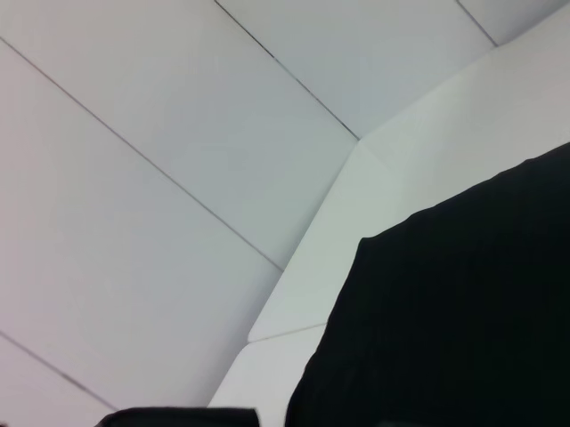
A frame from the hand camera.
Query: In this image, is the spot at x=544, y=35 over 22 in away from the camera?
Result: yes
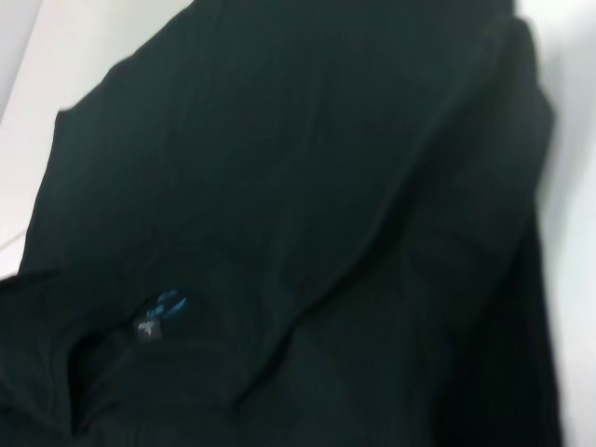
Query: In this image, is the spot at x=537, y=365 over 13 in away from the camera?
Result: no
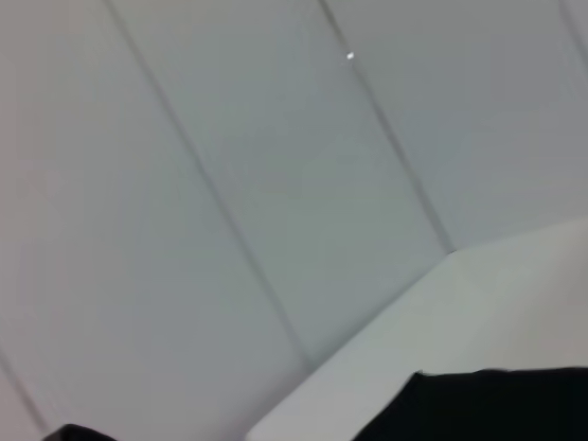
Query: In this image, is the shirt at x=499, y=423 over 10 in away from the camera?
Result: yes
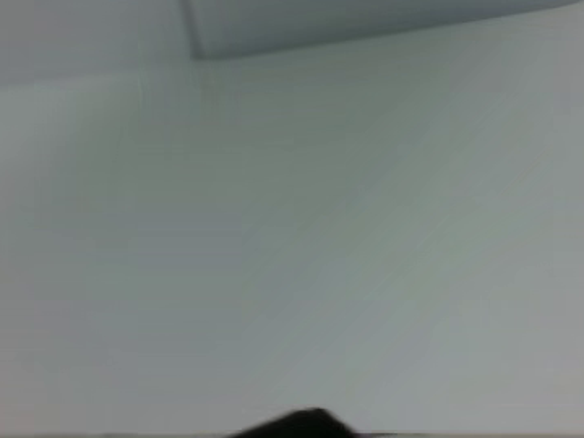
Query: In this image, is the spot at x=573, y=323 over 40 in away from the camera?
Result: no
